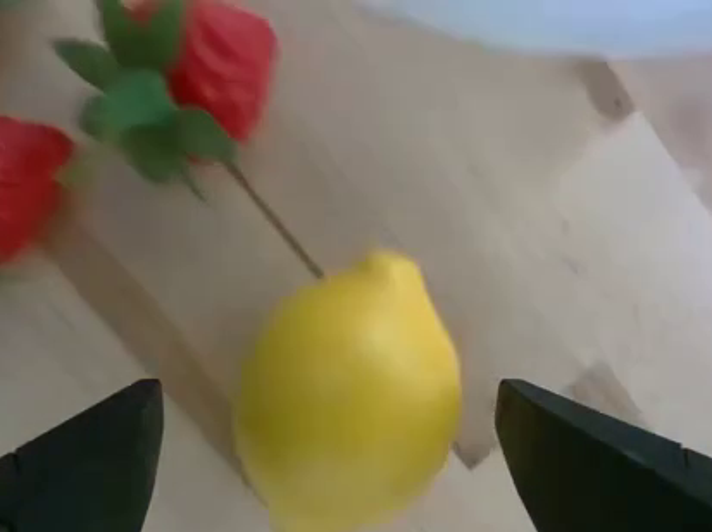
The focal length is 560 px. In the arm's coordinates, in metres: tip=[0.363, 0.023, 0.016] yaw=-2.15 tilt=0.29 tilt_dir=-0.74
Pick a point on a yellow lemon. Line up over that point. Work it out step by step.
Yellow lemon: at (349, 407)
Where the gripper would land: (349, 404)
Error right in the picture ≈ 0.000 m
Error up in the picture ≈ 0.000 m
Picture right, in the arm's axes = (cos(yaw), sin(yaw)) = (cos(-2.15), sin(-2.15)) = (-0.547, -0.837)
Picture up, in the arm's axes = (-sin(yaw), cos(yaw)) = (0.837, -0.547)
Move = error right × picture right + error up × picture up = 0.000 × (-0.547, -0.837) + 0.000 × (0.837, -0.547) = (0.000, 0.000) m
Target = tip + move = (0.363, 0.023) + (0.000, 0.000) = (0.363, 0.023) m
Length of the move = √(0.000² + 0.000²) = 0.000 m
Already lined up (within 0.02 m)? 0.000 < 0.02, so yes
